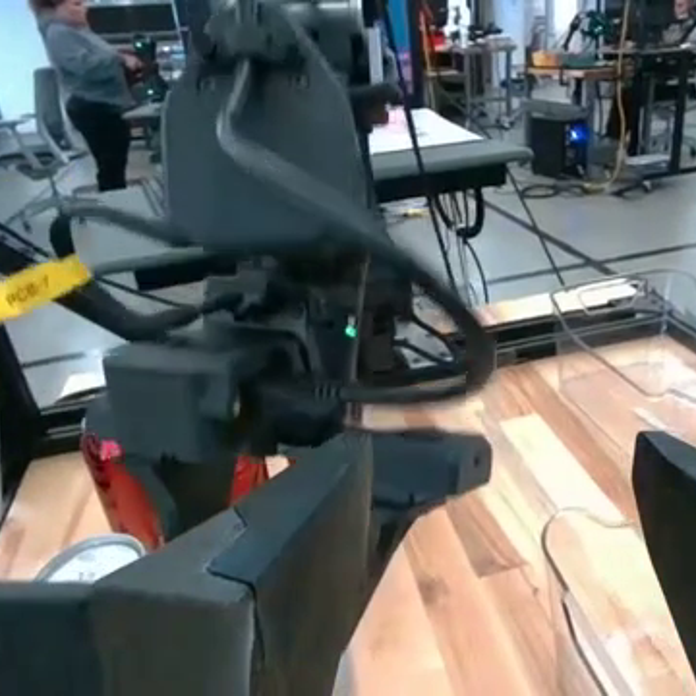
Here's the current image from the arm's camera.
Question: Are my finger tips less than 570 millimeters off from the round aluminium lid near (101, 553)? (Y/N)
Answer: Y

